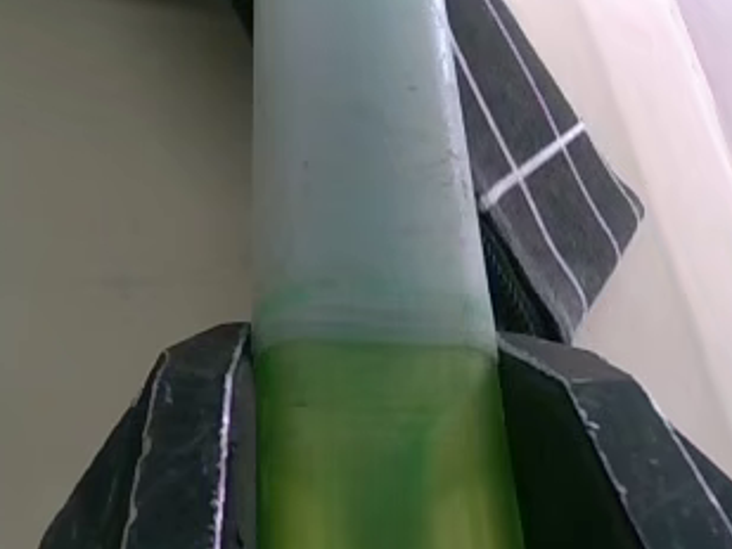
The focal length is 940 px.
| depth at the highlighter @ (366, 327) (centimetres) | 9.3 |
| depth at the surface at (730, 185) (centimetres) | 28.9 |
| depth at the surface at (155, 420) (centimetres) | 7.5 |
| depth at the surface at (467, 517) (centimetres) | 8.6 |
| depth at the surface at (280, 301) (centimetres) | 9.4 |
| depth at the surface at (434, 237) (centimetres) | 10.0 |
